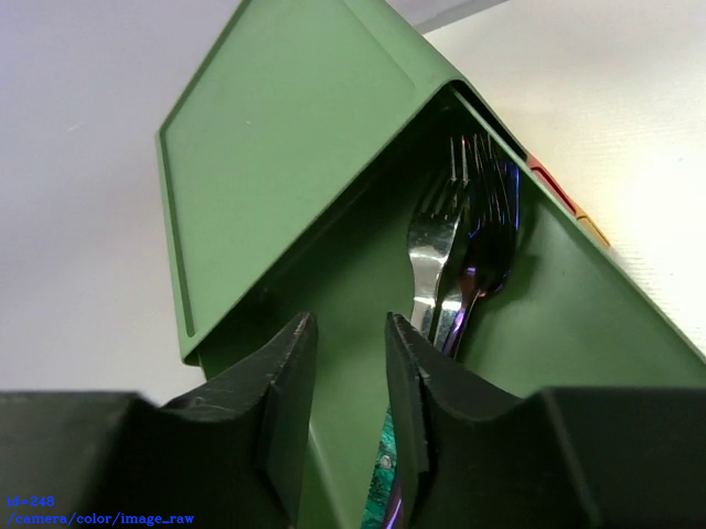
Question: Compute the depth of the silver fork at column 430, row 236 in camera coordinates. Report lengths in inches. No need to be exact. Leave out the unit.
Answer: 8

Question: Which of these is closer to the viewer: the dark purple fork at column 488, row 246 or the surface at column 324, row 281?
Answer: dark purple fork at column 488, row 246

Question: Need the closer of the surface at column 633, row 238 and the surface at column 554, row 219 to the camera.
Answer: surface at column 554, row 219

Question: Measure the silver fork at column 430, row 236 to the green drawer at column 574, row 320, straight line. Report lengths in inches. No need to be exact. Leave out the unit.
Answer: 3

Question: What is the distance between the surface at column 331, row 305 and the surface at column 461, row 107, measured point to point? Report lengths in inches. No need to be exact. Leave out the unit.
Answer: 5

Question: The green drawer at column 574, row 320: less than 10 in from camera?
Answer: yes

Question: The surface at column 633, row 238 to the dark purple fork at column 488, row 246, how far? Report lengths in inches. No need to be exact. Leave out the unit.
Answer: 6

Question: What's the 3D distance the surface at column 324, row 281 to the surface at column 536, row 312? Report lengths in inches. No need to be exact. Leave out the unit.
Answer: 5

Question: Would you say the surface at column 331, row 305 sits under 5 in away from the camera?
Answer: no

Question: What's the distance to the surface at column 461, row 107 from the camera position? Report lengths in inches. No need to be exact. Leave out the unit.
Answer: 7

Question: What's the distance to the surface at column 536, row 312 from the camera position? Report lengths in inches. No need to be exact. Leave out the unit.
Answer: 7

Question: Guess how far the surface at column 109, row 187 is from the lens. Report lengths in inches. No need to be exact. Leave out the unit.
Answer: 18

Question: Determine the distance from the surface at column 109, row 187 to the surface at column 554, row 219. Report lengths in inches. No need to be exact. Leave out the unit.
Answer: 18

